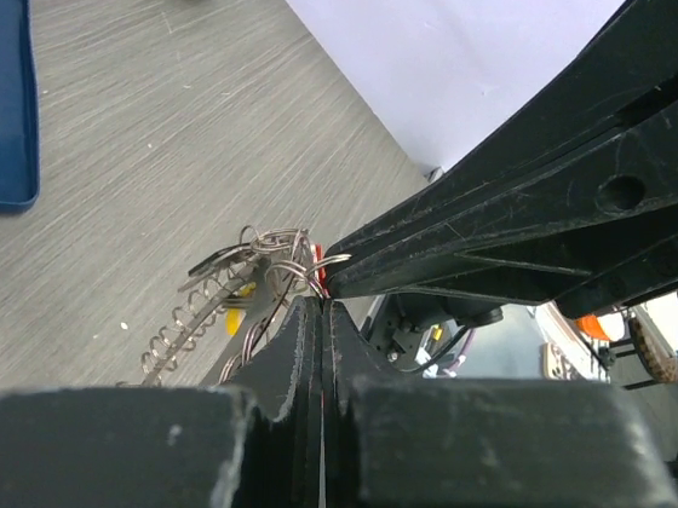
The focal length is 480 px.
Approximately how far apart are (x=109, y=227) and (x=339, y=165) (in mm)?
319

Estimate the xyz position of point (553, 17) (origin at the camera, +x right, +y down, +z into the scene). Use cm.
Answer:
(27.5, -30.4, 60.6)

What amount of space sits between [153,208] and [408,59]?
467 millimetres

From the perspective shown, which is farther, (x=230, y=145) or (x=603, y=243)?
(x=230, y=145)

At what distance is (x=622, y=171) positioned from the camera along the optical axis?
10.6 cm

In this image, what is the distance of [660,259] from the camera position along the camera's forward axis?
0.424 ft

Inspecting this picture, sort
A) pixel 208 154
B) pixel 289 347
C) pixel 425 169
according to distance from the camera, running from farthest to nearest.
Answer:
1. pixel 425 169
2. pixel 208 154
3. pixel 289 347

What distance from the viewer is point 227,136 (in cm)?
49.9

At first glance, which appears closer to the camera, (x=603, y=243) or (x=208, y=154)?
(x=603, y=243)

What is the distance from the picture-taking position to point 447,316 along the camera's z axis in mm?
549

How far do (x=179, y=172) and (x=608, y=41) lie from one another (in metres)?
0.394

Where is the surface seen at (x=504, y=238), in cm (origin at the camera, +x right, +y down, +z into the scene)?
(4.1, -0.4, 11.9)

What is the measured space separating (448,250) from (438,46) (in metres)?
0.635

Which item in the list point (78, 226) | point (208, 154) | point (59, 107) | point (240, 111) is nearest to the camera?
point (78, 226)

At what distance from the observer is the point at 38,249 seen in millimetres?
332

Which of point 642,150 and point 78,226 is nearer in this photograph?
point 642,150

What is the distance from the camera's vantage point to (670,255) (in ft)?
0.416

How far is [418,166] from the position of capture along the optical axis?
80.8cm

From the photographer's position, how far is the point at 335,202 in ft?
1.915

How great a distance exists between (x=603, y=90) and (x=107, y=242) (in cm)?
35.6

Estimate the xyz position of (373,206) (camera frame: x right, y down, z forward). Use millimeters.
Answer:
(46, -64, 636)

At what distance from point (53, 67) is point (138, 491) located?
18.12 inches

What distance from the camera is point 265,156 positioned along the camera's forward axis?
527 mm
